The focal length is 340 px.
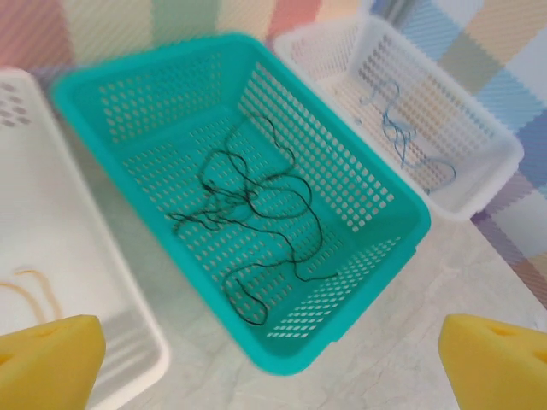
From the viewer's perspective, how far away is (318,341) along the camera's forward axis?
26.7 centimetres

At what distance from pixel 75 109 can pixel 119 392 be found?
24.5 cm

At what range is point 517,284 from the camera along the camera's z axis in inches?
19.86

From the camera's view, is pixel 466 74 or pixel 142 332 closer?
pixel 142 332

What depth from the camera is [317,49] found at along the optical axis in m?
0.54

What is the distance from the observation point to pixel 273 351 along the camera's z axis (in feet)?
0.90

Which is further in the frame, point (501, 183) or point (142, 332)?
point (501, 183)

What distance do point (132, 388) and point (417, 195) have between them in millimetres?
336

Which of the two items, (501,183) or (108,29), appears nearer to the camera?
(108,29)

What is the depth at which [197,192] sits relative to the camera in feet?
1.37

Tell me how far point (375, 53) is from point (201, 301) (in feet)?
1.71

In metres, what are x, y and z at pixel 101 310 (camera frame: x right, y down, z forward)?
(-0.163, 0.102, 0.325)

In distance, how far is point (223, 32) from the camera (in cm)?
44.7

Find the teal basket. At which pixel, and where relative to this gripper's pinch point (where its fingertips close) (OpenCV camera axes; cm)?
[359,184], offset (11.2, -6.2, 32.3)

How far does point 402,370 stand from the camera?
385 millimetres

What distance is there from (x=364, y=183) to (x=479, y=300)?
0.25 metres

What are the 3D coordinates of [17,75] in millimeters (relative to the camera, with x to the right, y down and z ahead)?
(-257, -134, 340)

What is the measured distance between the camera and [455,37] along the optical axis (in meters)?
0.54
